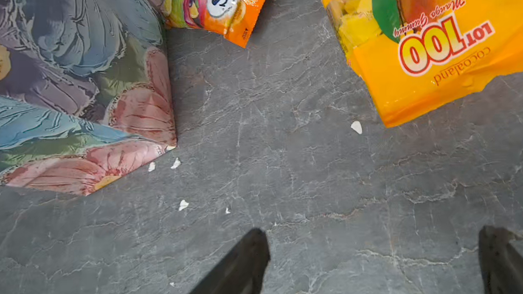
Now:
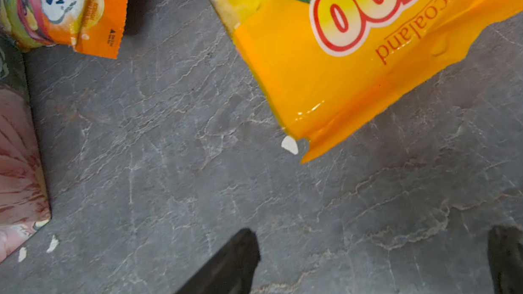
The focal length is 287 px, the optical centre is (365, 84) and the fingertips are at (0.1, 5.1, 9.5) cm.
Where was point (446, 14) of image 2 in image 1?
[475, 65]
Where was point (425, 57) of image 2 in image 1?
[459, 86]
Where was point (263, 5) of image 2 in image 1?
[371, 39]
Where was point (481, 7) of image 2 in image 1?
[495, 65]
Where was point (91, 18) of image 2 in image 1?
[236, 18]
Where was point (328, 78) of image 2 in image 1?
[404, 86]
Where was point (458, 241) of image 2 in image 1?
[459, 204]
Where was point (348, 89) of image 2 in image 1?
[415, 96]
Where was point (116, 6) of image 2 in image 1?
[252, 14]
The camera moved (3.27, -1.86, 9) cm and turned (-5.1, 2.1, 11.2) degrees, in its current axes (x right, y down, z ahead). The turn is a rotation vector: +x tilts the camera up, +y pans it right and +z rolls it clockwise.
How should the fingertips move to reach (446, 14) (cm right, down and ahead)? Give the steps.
Same point in image 1: (475, 65)
Lens distortion: small
Without the rotation = (475, 65) rotated by (5.1, -2.1, -11.2) degrees = (456, 20)
Disparity in x = 456 − 446 = 10 px
Pixels from centre = 456 − 365 = 91 px
Depth = (focal length × move right − pixels from centre × move ahead) ÷ disparity = (287 × 3.27 − 91 × 9) ÷ 10 = (938.49 − 819) ÷ 10 = 119.49 ÷ 10 = 11.9 cm
Right of the camera ≈ 3.3 cm
Down from the camera ≈ -2.7 cm
From the fingertips = (right, down, depth) − fingertips = (3.3, -2.7, 11.9) − (0.1, 5.1, 9.5) = (3.2, -7.8, 2.4) cm
Between the fingers? no
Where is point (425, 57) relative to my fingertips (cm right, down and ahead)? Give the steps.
Same point in image 1: (459, 86)
Lens distortion: small
Without the rotation = (459, 86) rotated by (5.1, -2.1, -11.2) degrees = (444, 43)
Disparity in x = 444 − 425 = 19 px
Pixels from centre = 444 − 365 = 79 px
Depth = (focal length × move right − pixels from centre × move ahead) ÷ disparity = (287 × 3.27 − 79 × 9) ÷ 19 = (938.49 − 711) ÷ 19 = 227.49 ÷ 19 = 12.0 cm
Right of the camera = (x − centre x) × depth ÷ focal length = (425 − 365) × 12.0 ÷ 287 = 2.5 cm
Down from the camera = (y − centre y) × depth ÷ focal length = (57 − 84) × 12.0 ÷ 287 = -1.1 cm
From the fingertips = (right, down, depth) − fingertips = (2.5, -1.1, 12.0) − (0.1, 5.1, 9.5) = (2.4, -6.2, 2.5) cm
Between the fingers? no
